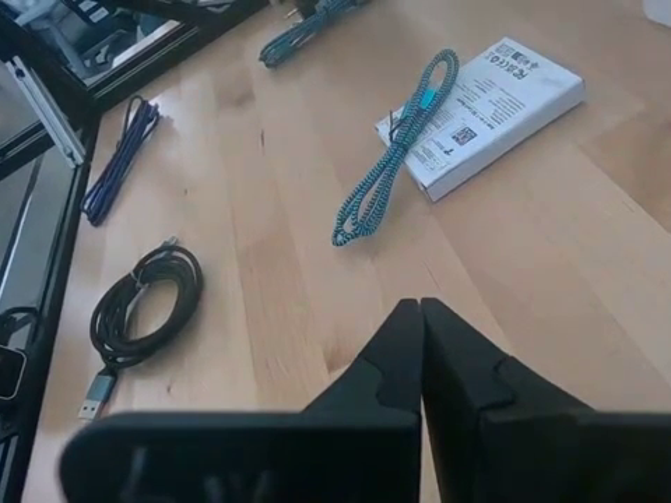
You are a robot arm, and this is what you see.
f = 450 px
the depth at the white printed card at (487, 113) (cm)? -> 28.2 centimetres
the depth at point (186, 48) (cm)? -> 63.8 centimetres
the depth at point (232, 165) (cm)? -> 42.7 centimetres
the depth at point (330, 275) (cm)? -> 29.3 centimetres
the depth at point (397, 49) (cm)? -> 40.6 centimetres
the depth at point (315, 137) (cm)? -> 38.9 centimetres
